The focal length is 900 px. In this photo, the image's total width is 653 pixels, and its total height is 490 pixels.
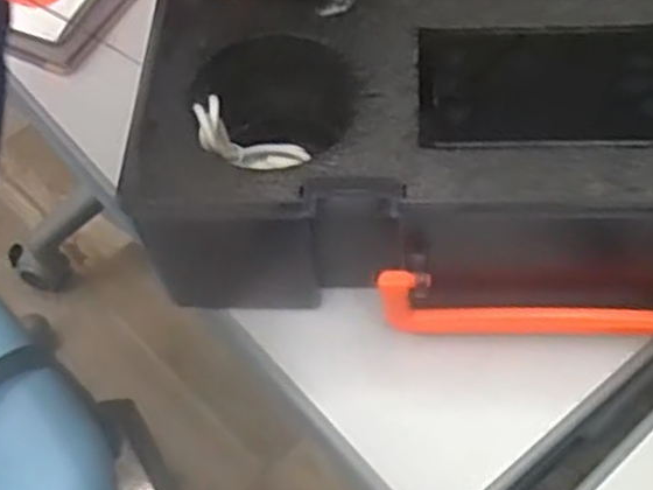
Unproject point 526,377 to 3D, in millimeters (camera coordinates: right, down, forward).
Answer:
(78, 52, 345)

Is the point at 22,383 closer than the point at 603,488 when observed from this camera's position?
No

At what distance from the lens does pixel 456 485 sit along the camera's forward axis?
12.53 inches

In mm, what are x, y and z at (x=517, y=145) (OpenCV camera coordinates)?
(68, -35, 318)

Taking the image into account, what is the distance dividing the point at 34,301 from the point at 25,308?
0.013 metres

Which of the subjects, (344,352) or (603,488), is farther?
(344,352)

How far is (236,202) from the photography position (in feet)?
1.010

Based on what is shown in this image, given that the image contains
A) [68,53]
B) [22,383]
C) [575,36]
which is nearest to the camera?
[575,36]

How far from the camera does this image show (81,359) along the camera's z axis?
3.411 feet

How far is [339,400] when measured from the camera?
1.119ft

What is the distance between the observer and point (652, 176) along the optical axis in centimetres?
30.4

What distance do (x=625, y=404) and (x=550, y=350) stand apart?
0.115ft

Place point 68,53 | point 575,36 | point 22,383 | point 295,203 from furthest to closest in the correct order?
point 22,383 > point 68,53 > point 575,36 > point 295,203

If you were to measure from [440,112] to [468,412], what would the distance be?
11.3cm

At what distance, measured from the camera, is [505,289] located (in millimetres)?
335

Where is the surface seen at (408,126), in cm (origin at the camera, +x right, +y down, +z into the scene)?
(3.0, -4.2, 32.5)

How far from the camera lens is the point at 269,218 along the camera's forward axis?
30.7cm

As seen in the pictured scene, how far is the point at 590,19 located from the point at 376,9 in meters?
0.082

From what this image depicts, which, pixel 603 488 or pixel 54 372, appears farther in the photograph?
pixel 54 372

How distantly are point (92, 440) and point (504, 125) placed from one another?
439mm

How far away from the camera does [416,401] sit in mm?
343

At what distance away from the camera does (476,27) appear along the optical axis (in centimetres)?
34.9

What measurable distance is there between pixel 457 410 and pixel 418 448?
0.91 inches
